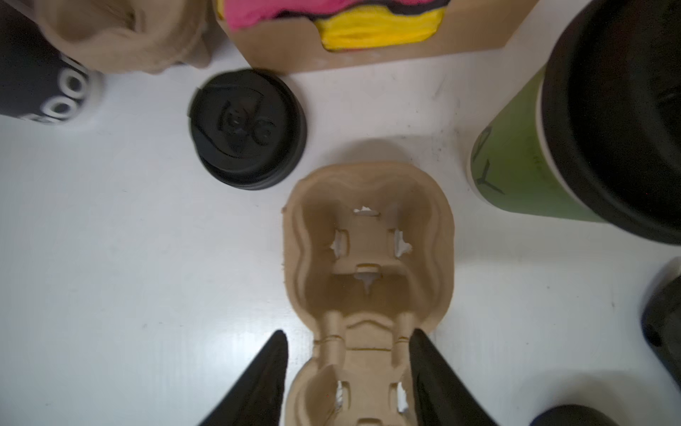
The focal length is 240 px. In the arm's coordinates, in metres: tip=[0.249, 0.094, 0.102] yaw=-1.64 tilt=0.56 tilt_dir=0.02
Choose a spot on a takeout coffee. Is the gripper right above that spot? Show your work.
Takeout coffee: at (516, 173)
Going straight down, the gripper lands at: (351, 294)
Gap right in the image ≈ 0.084 m
Gap up in the image ≈ 0.069 m
Image right, in the arm's axes = (cos(yaw), sin(yaw)) = (cos(-1.64), sin(-1.64)) = (-0.069, -0.998)
Image up, in the arm's axes = (-sin(yaw), cos(yaw)) = (0.998, -0.069)
Move = gap right × image right + gap up × image up = 0.084 × (-0.069, -0.998) + 0.069 × (0.998, -0.069) = (0.063, -0.089) m
New position = tip + move = (0.249, 0.094) + (0.063, -0.089) = (0.312, 0.005) m
Length of the move = √(0.063² + (-0.089)²) = 0.109 m
Lined up (within 0.02 m)? 0.109 ≥ 0.02, so no
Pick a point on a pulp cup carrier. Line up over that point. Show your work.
Pulp cup carrier: at (368, 257)
Going straight down, the gripper lands at: (351, 294)
Gap right in the image ≈ 0.013 m
Gap up in the image ≈ 0.022 m
Image right, in the arm's axes = (cos(yaw), sin(yaw)) = (cos(-1.64), sin(-1.64)) = (-0.069, -0.998)
Image up, in the arm's axes = (-sin(yaw), cos(yaw)) = (0.998, -0.069)
Move = gap right × image right + gap up × image up = 0.013 × (-0.069, -0.998) + 0.022 × (0.998, -0.069) = (0.021, -0.014) m
New position = tip + move = (0.249, 0.094) + (0.021, -0.014) = (0.270, 0.080) m
Length of the move = √(0.021² + (-0.014)²) = 0.025 m
Lined up to begin with (within 0.02 m)? 0.025 ≥ 0.02, so no
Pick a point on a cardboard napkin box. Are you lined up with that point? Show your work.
Cardboard napkin box: at (368, 55)
Going straight down, the gripper lands at: (351, 294)
Gap right in the image ≈ 0.012 m
Gap up in the image ≈ 0.167 m
Image right, in the arm's axes = (cos(yaw), sin(yaw)) = (cos(-1.64), sin(-1.64)) = (-0.069, -0.998)
Image up, in the arm's axes = (-sin(yaw), cos(yaw)) = (0.998, -0.069)
Move = gap right × image right + gap up × image up = 0.012 × (-0.069, -0.998) + 0.167 × (0.998, -0.069) = (0.166, -0.023) m
New position = tip + move = (0.249, 0.094) + (0.166, -0.023) = (0.415, 0.071) m
Length of the move = √(0.166² + (-0.023)²) = 0.168 m
Lined up (within 0.02 m)? 0.168 ≥ 0.02, so no
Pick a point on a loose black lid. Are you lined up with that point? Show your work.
Loose black lid: at (247, 129)
Going straight down, the gripper lands at: (351, 294)
Gap right in the image ≈ -0.077 m
Gap up in the image ≈ 0.111 m
Image right, in the arm's axes = (cos(yaw), sin(yaw)) = (cos(-1.64), sin(-1.64)) = (-0.069, -0.998)
Image up, in the arm's axes = (-sin(yaw), cos(yaw)) = (0.998, -0.069)
Move = gap right × image right + gap up × image up = -0.077 × (-0.069, -0.998) + 0.111 × (0.998, -0.069) = (0.116, 0.069) m
New position = tip + move = (0.249, 0.094) + (0.116, 0.069) = (0.365, 0.163) m
Length of the move = √(0.116² + 0.069²) = 0.135 m
Lined up (within 0.02 m)? 0.135 ≥ 0.02, so no
